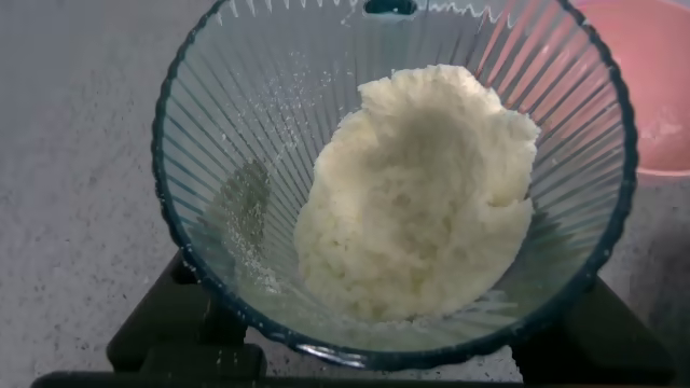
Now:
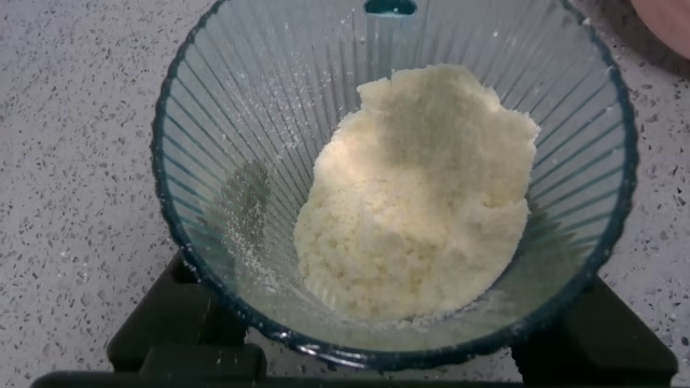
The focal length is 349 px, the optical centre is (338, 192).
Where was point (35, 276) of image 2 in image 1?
[124, 297]
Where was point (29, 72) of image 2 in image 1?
[114, 147]
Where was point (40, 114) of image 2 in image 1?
[124, 179]
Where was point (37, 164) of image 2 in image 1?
[123, 215]
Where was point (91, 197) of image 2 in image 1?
[166, 240]
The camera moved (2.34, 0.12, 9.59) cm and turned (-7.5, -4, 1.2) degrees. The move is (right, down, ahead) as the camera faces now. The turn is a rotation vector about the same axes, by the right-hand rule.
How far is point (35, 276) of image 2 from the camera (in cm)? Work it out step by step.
Match in image 1: (124, 297)
Lens distortion: small
Corrected for the turn = (124, 297) rotated by (7.5, 4, -1.2) degrees = (164, 250)
Disparity in x = 164 − 35 = 129 px
Pixels from centre = 164 − 338 = -174 px
Depth = (focal length × move right − pixels from centre × move ahead) / disparity = (349 × 2.34 − (-174) × 9.59) / 129 = (816.66 − (-1668.66)) / 129 = 2485.32 / 129 = 19.3 cm
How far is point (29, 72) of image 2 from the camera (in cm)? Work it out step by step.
Match in image 1: (114, 147)
Lens distortion: small
Corrected for the turn = (114, 147) rotated by (7.5, 4, -1.2) degrees = (141, 107)
Disparity in x = 141 − 29 = 112 px
Pixels from centre = 141 − 338 = -197 px
Depth = (focal length × move right − pixels from centre × move ahead) / disparity = (349 × 2.34 − (-197) × 9.59) / 112 = (816.66 − (-1889.23)) / 112 = 2705.89 / 112 = 24.2 cm
